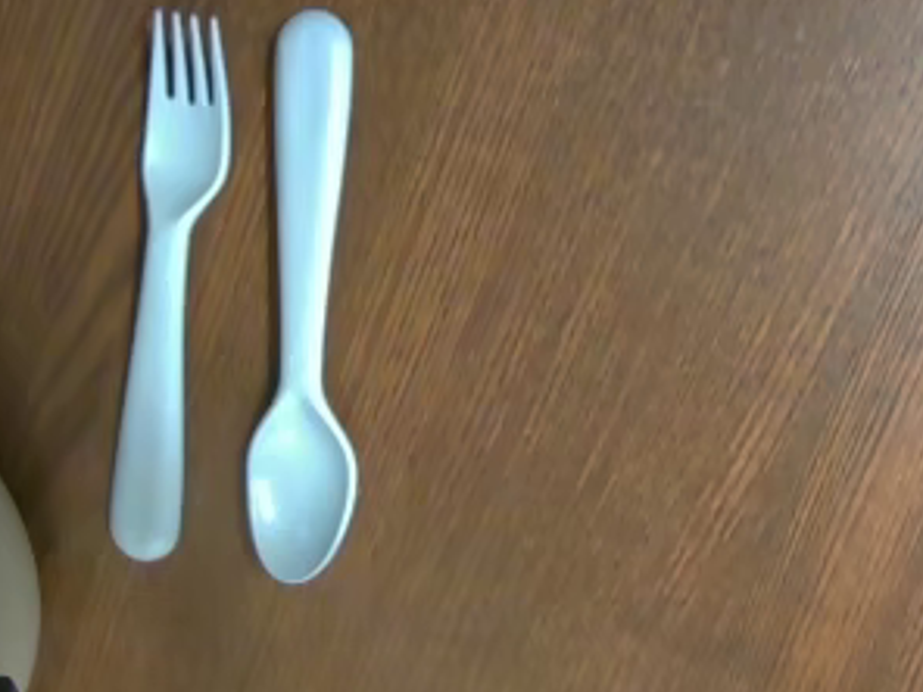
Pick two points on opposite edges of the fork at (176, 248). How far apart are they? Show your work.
Real size ≈ 16.2 cm
Edges: (150, 560), (197, 17)
Size in pixels = √((197 − 150)² + (560 − 17)²) = 545 px
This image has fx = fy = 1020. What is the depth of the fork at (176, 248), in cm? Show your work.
Depth = focal length × real size ÷ size in pixels = 1020 × 16.2 ÷ 545 = 30.3 cm
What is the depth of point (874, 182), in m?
0.270
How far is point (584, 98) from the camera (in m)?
0.277
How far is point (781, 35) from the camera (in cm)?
26.8
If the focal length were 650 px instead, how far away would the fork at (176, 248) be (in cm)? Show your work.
Depth = focal length × real size ÷ size in pixels = 650 × 16.2 ÷ 545 = 19.3 cm
